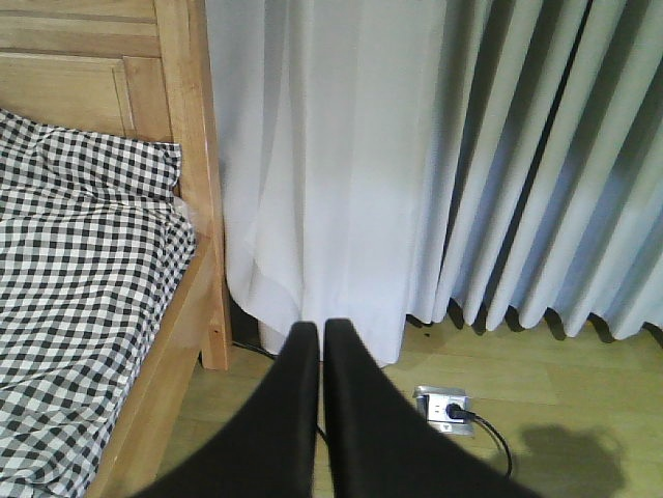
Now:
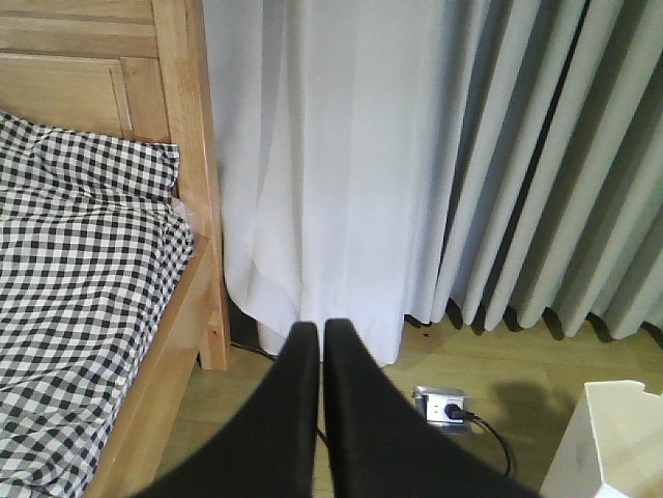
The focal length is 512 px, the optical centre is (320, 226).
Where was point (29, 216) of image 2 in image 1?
[31, 215]
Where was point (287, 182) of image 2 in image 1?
[289, 181]
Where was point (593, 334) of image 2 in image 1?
[594, 334]
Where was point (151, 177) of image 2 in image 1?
[153, 177]
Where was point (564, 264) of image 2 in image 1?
[565, 264]
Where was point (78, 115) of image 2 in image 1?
[80, 114]
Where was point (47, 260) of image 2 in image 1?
[49, 260]
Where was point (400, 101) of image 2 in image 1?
[402, 101]
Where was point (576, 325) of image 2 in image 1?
[578, 325]
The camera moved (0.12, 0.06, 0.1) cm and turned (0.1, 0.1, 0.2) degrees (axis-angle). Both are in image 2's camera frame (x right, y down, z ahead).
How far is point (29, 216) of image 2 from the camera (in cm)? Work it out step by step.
Same point in image 1: (31, 215)
Lens distortion: small
Without the rotation = (31, 215) rotated by (-0.1, -0.1, -0.2) degrees = (30, 217)
Parallax in x = 30 - 29 = 1 px, too small to triangulate
Estimated depth ≈ 77.6 cm
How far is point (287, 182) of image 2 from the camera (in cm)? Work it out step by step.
Same point in image 1: (289, 181)
Lens distortion: small
Without the rotation = (289, 181) rotated by (-0.1, -0.1, -0.2) degrees = (288, 182)
Parallax in x = 288 - 287 = 1 px, too small to triangulate
Estimated depth ≈ 102.9 cm
